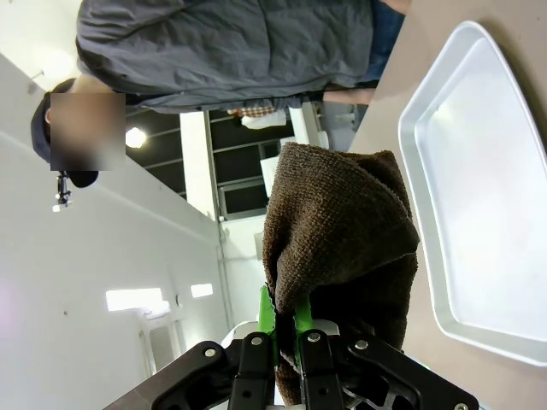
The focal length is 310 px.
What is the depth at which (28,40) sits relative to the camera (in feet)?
5.245

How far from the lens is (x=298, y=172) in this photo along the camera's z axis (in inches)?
4.78

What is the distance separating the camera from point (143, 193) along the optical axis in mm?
3389

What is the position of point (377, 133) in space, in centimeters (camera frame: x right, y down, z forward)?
(23.4, -17.3, 67.1)

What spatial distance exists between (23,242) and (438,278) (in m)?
2.142

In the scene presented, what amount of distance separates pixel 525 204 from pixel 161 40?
60.3 centimetres

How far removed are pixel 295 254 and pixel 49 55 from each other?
284.9 centimetres

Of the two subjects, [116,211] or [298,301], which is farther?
[116,211]

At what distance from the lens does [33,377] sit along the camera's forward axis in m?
1.266

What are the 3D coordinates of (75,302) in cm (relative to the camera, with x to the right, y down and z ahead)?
(-145.5, 68.1, 190.2)

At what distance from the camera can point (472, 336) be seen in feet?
1.111

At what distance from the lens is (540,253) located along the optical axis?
0.741 ft

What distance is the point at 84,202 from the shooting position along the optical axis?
2.266 m

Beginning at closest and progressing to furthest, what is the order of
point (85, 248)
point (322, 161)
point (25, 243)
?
point (322, 161)
point (25, 243)
point (85, 248)

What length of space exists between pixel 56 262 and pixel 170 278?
189.9 cm

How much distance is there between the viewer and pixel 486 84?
0.266 meters

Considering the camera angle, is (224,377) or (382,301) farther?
(382,301)

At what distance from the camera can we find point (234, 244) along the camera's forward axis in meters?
6.098

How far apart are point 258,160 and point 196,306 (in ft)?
11.016

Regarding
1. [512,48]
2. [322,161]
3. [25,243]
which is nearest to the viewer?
[322,161]

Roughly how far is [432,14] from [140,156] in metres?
6.349

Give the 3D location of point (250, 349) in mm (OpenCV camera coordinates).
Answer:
(-8, 45, 94)

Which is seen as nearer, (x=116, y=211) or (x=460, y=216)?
(x=460, y=216)
